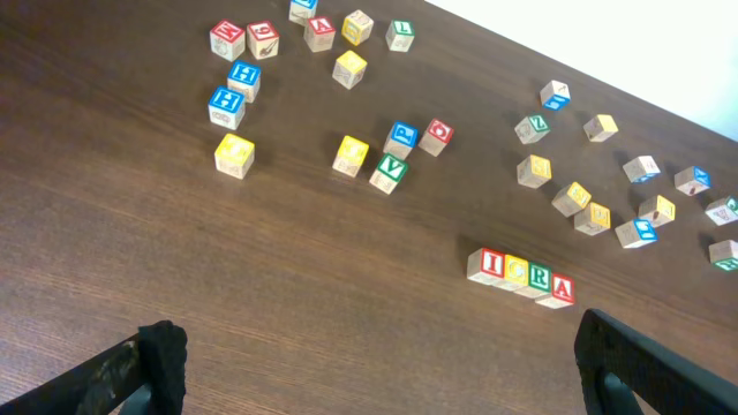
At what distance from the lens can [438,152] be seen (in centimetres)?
48.7

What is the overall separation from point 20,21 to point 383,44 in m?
0.432

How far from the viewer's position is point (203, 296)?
34.4 centimetres

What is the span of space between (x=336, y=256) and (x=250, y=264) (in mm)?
86

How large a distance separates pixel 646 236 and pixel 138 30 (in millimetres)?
701

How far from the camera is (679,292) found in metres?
0.516

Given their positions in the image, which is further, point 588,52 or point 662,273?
point 588,52

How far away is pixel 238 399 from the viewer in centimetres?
31.7

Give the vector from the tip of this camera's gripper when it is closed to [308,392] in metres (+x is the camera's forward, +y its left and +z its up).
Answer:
(0.240, 0.054, -0.132)

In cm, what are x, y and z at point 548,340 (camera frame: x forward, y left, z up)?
(42.6, -20.4, -15.2)

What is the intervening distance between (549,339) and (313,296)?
27.5cm

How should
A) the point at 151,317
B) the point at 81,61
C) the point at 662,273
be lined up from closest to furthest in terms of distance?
the point at 151,317, the point at 81,61, the point at 662,273

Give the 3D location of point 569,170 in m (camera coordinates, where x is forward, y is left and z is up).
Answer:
(0.557, -0.298, 0.057)

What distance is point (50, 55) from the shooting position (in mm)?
400

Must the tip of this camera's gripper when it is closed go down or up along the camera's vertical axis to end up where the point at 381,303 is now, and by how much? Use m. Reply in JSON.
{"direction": "down", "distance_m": 0.066}

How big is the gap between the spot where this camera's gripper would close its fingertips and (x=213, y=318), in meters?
0.288

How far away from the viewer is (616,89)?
2.267 feet

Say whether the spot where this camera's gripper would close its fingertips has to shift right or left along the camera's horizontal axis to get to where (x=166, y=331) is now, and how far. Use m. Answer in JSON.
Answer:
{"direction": "left", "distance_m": 0.046}

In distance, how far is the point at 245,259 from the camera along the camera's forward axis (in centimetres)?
36.8

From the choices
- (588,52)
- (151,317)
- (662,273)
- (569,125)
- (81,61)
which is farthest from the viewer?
(588,52)

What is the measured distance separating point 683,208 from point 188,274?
0.722 metres

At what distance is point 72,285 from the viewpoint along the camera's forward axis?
31.7 centimetres

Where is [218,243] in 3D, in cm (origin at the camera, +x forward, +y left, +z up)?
(36.7, 14.9, -3.5)

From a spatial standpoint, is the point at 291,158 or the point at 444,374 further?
the point at 291,158

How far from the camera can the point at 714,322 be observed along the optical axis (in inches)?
20.07

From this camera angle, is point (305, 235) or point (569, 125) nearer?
point (305, 235)

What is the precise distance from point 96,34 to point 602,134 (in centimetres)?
70.9
